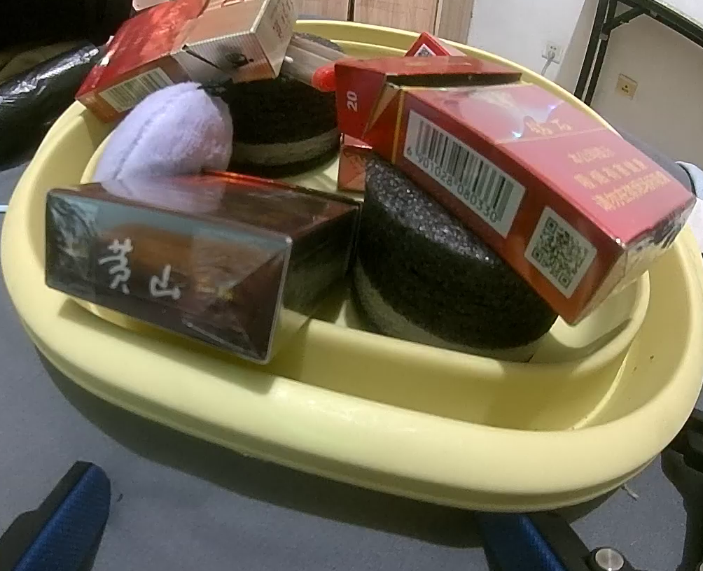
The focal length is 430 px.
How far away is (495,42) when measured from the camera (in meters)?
1.681

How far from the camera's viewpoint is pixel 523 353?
0.101m

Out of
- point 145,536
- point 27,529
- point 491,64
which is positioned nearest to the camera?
point 27,529

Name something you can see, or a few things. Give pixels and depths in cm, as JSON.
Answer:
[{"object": "dark brown box", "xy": [181, 275], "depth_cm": 6.2}, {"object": "purple puff", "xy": [173, 138], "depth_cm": 10.3}, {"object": "pale yellow basin", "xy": [363, 436], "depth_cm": 6.6}]

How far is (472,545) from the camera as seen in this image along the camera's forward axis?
3.61 inches

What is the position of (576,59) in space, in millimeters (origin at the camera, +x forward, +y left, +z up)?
(1525, -1005, 1006)

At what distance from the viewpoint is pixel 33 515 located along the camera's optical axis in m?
0.062

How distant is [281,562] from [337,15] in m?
1.928

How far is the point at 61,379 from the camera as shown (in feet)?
0.354

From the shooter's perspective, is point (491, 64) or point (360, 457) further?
point (491, 64)

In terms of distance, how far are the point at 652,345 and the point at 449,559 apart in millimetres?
84

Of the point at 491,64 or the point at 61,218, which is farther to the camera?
the point at 491,64

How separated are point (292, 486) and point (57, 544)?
0.058m

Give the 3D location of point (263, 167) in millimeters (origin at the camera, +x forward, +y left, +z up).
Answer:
(162, 33, 46)

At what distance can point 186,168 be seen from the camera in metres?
0.106

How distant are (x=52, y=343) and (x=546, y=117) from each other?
0.402 feet

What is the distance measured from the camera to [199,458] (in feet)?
0.325

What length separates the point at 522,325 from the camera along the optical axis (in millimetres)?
92
